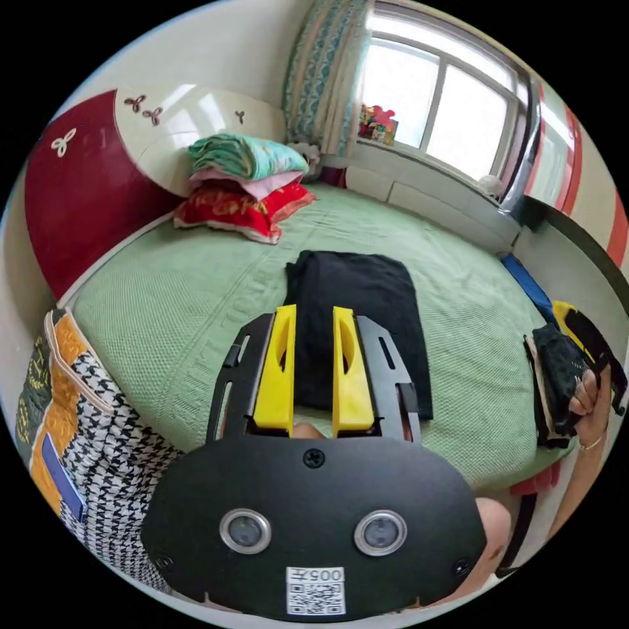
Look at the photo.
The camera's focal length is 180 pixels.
Question: Order pixel [365, 229] and the red pillow at [252, 215] by distance to the camera: which is closest?
A) the red pillow at [252, 215] B) pixel [365, 229]
Answer: A)

Question: What's the depth to the folded black t-shirt at [373, 288]?
A) 20.9 cm B) 34.6 cm
Answer: B)

Question: Is the green bedspread at [197, 295] less than 40 cm out from the lens?
A) No B) Yes
Answer: B)

Question: Which has the lower depth value, pixel [265, 302] or pixel [219, 326]?
A) pixel [265, 302] B) pixel [219, 326]
Answer: B)

Question: Which has more distance from the camera: pixel [359, 432] or pixel [419, 194]?
A) pixel [359, 432] B) pixel [419, 194]
Answer: B)

Question: Depth-wise, pixel [329, 171] or pixel [324, 308]: which comes first?
A) pixel [329, 171] B) pixel [324, 308]
Answer: B)

Question: Please give distance of pixel [219, 326] from the red pillow at [252, 215].
A) 106.7 cm B) 35.3 cm C) 61.4 cm
Answer: B)

